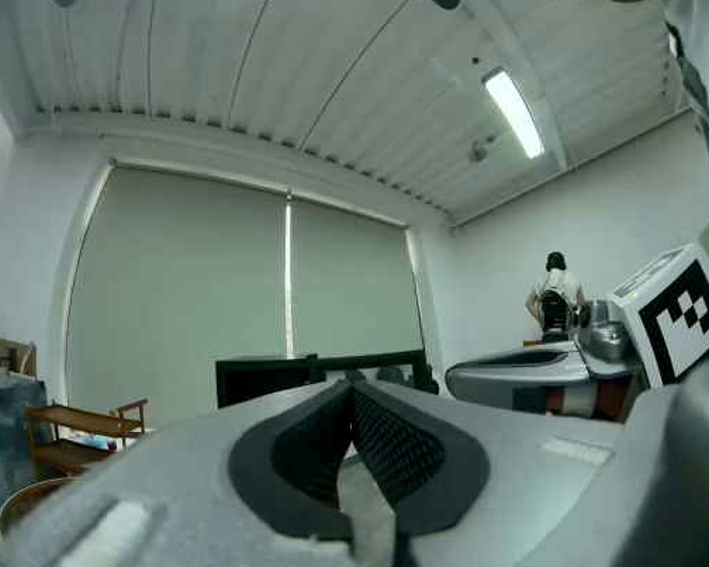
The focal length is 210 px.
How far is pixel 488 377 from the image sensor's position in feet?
0.410

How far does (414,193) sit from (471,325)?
2.176 metres

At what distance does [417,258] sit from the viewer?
9.440 ft

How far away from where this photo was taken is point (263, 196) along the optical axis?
1.897 metres

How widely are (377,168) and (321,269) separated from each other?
1.369 metres

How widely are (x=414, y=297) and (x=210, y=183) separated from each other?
265.8cm

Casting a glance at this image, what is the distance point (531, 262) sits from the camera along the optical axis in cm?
246.1

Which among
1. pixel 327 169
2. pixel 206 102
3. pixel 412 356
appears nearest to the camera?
pixel 412 356

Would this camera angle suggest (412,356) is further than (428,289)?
No

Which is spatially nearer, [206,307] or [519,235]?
[206,307]

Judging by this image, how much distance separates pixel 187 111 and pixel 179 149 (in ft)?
1.139

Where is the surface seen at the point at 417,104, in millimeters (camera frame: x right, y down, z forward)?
(568, -1578, 1514)

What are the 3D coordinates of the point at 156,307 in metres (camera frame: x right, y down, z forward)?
(-1.418, 0.179, 1.183)

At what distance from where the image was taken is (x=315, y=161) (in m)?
2.021

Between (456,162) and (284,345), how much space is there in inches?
107.65

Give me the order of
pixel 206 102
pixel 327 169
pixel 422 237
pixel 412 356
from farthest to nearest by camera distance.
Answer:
pixel 422 237
pixel 327 169
pixel 206 102
pixel 412 356

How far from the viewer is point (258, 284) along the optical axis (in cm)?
168.0

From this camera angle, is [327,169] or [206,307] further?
[327,169]

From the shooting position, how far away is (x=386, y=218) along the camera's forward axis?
2.782m

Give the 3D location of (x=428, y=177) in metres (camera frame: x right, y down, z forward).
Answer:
(0.961, -1.359, 2.506)

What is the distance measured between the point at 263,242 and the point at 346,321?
108.9cm

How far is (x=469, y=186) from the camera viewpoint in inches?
104.78

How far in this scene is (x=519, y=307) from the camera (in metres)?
2.546
